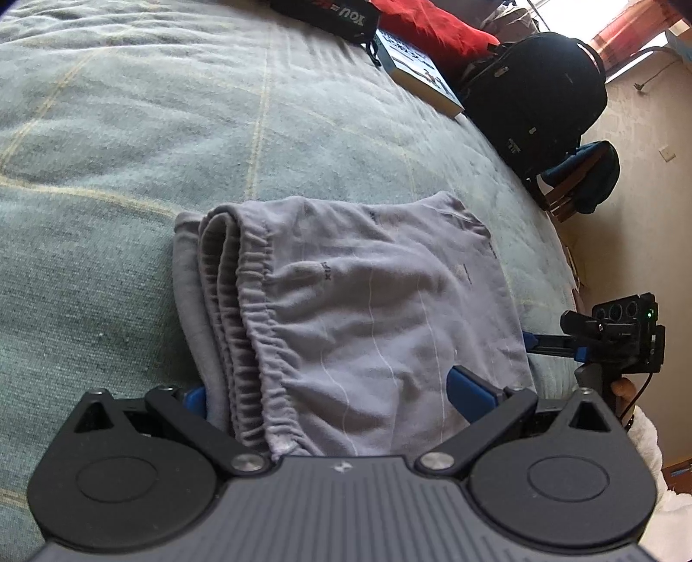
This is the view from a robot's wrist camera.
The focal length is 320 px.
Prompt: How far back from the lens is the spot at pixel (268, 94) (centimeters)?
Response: Approximately 24.0 centimeters.

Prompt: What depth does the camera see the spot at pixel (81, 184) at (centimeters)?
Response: Roughly 11.7 centimeters.

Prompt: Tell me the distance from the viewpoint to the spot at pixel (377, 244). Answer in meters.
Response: Looks like 0.199 meters.

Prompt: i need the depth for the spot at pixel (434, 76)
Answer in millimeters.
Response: Roughly 567 millimeters from the viewpoint.

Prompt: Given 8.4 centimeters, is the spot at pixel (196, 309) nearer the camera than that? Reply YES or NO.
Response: NO.

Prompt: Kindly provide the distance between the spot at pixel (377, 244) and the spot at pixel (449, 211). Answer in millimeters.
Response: ~146 millimeters

